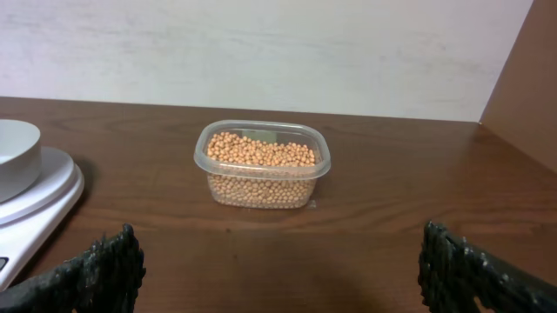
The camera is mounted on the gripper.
Ignoring left-right and up-down, how far ahead of the fingers along the gripper's pointing direction is the white scale located at column 33, row 212? (Unit: cm) Just the number. 15.5
how much to nudge the hand left or right for the white scale located at column 33, row 212
(Unit: cm) 24.1 to the left
